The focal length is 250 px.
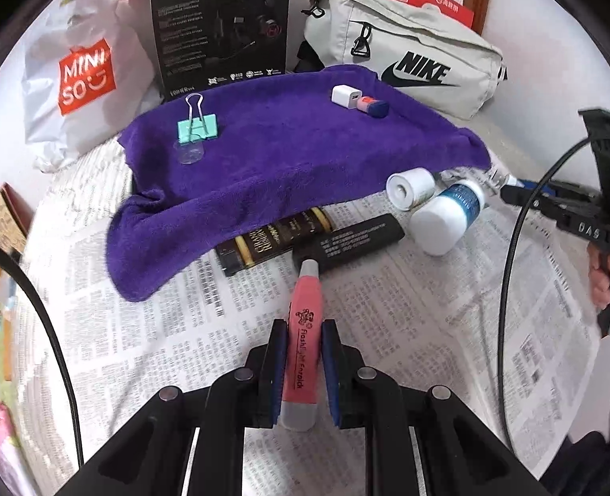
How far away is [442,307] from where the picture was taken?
13.7 centimetres

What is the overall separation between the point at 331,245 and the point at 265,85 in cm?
24.9

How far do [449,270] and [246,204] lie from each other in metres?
0.146

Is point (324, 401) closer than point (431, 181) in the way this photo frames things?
Yes

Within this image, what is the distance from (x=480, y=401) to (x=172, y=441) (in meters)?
0.159

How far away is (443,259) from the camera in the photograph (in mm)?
160

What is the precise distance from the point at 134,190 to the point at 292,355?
15.3 cm

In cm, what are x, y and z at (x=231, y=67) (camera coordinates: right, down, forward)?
(-11.8, -29.8, 30.8)

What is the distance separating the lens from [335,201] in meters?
0.177

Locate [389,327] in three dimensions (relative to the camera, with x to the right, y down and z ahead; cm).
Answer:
(4.9, 4.5, 12.9)

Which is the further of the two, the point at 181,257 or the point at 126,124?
the point at 126,124

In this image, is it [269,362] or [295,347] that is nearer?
[269,362]

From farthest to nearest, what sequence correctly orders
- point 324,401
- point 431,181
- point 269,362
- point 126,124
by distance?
point 126,124, point 431,181, point 324,401, point 269,362

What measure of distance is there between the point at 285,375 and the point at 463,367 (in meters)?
0.105

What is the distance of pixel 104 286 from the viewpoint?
0.431 feet

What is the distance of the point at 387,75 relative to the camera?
30.8 centimetres

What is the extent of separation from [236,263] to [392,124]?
9.95 inches

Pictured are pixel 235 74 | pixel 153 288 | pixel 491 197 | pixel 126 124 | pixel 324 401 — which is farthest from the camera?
pixel 235 74

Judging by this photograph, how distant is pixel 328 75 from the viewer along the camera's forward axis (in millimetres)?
292

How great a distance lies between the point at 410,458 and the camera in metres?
0.038

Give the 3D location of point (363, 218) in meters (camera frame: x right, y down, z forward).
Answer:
(0.044, -0.022, 0.178)

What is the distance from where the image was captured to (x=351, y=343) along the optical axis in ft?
0.405

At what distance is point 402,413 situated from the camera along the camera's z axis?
0.053 meters
